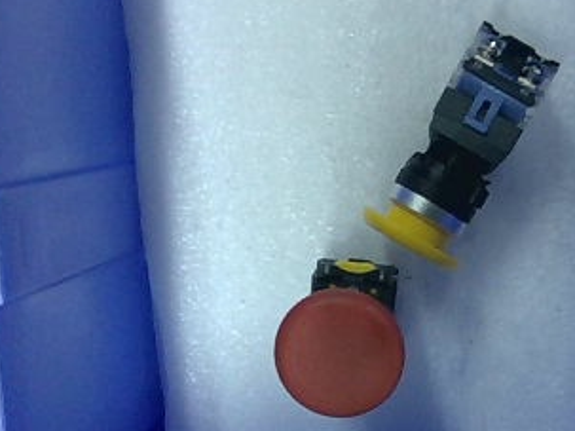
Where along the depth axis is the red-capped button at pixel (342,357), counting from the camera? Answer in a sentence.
Looking through the camera, the red-capped button at pixel (342,357) is about 9.9 inches away.
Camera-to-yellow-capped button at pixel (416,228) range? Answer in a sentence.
In camera coordinates, the yellow-capped button at pixel (416,228) has a depth of 11.3 inches.
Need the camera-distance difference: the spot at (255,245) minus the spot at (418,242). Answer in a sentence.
Seen from the camera, the spot at (255,245) lies further off than the spot at (418,242) by about 1.8 inches.
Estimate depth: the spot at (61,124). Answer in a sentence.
The spot at (61,124) sits 11.0 inches from the camera.
